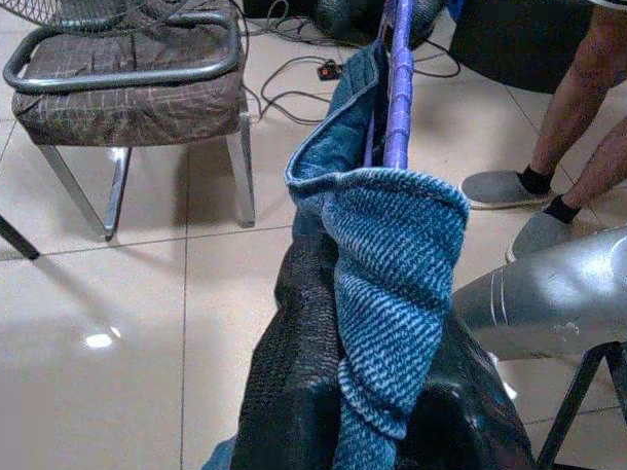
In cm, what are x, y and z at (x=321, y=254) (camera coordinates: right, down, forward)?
(0.1, 0.4, 7.7)

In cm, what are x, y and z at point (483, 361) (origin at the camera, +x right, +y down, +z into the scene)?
(2.7, 2.0, 6.6)

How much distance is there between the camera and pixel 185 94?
791 mm

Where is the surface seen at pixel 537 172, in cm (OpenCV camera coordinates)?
(62.6, -17.5, 115.2)

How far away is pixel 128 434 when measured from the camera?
2.682ft

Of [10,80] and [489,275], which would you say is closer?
[489,275]

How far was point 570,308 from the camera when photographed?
1.116 feet

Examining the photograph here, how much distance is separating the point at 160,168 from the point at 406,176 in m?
1.266

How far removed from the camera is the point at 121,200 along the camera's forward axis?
114.1cm

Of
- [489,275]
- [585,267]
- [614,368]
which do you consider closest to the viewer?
[585,267]

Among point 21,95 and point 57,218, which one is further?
point 57,218

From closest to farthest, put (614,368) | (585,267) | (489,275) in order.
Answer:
(585,267)
(489,275)
(614,368)

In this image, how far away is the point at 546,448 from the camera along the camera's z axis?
28.39 inches

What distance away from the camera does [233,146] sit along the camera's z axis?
90.2 centimetres

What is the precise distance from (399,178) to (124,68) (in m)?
0.900

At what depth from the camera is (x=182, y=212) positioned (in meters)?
1.127

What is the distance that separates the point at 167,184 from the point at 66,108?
43.3cm

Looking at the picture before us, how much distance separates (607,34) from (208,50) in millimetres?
814

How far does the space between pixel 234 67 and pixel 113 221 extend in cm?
52.6

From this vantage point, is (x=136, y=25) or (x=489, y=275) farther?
(x=136, y=25)

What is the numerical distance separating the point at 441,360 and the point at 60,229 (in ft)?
4.003

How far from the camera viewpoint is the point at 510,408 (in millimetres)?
61

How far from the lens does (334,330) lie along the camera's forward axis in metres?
0.062
